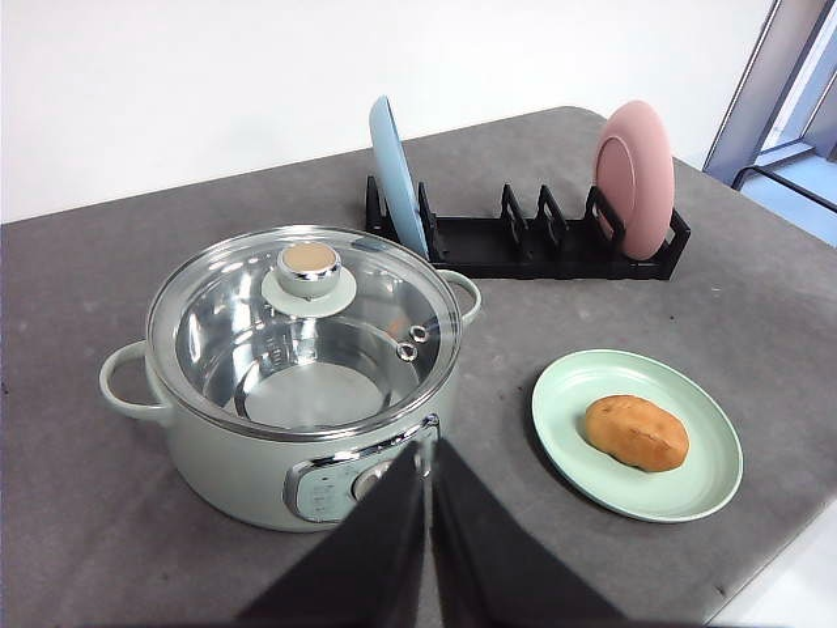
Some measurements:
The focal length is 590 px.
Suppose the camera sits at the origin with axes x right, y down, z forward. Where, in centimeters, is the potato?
17.6, 10.5, 55.2
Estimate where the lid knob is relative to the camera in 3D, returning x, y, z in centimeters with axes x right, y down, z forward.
-9.3, -3.4, 43.7
